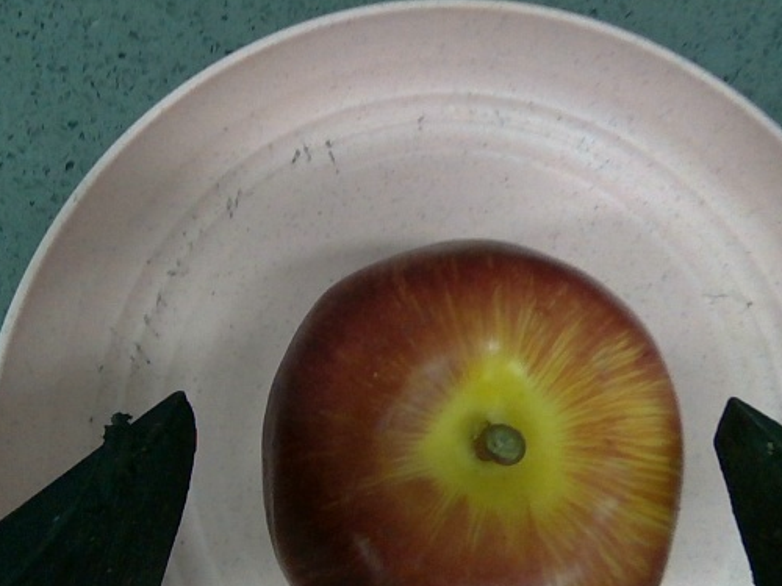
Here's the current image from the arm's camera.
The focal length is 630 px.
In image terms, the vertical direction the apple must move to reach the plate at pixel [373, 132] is up.
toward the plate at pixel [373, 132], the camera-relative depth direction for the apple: farther
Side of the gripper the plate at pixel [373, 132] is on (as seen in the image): left
